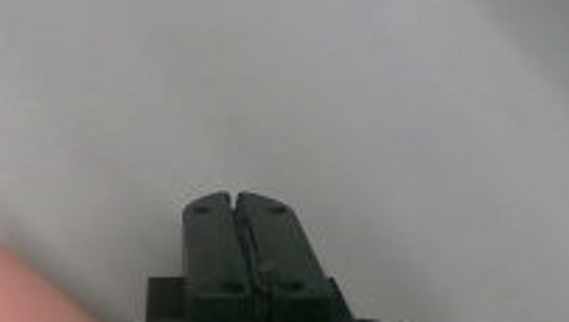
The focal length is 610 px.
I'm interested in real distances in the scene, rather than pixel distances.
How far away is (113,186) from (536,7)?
0.10m

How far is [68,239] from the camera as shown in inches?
4.19

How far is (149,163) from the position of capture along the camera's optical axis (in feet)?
0.38

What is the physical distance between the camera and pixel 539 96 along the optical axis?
0.14m

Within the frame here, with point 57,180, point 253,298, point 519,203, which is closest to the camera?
point 253,298

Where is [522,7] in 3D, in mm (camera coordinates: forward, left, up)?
(152, -53, 35)

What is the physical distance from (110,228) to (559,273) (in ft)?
0.28

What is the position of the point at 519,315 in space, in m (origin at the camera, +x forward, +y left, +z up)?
(0.121, -0.043, -0.029)

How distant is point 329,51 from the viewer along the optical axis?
13.6cm

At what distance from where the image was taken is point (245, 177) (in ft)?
0.39

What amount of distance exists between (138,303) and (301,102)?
2.09 inches

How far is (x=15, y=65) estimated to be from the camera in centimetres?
11.8

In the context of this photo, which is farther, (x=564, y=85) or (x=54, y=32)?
(x=564, y=85)

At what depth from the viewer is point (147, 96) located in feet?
0.40

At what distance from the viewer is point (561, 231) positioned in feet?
0.43

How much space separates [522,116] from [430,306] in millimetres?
48

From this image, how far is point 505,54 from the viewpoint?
0.477ft

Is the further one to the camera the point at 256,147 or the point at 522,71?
the point at 522,71

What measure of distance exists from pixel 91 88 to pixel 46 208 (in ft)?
0.09

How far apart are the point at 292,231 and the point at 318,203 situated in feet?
0.11

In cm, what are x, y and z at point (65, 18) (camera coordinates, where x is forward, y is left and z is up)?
(12.4, 4.6, 3.0)

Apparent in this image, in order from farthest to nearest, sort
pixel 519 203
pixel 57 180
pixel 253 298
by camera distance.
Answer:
pixel 519 203, pixel 57 180, pixel 253 298

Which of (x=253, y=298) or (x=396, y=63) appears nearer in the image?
(x=253, y=298)
